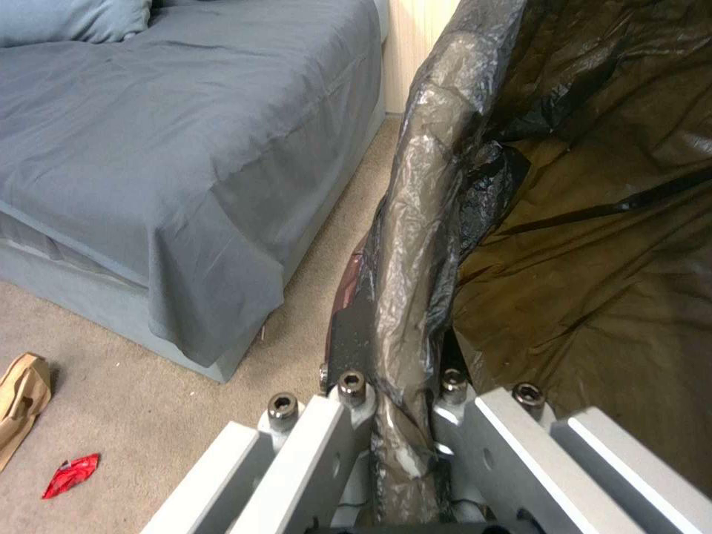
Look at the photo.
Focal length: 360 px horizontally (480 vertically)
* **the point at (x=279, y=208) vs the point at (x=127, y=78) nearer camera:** the point at (x=279, y=208)
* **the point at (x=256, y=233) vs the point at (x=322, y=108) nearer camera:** the point at (x=256, y=233)
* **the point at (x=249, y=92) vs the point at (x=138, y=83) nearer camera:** the point at (x=249, y=92)
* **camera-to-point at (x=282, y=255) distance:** 54.0 centimeters
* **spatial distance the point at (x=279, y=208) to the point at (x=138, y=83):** 30.7 centimeters
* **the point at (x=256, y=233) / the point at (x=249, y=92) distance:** 15.4 centimeters
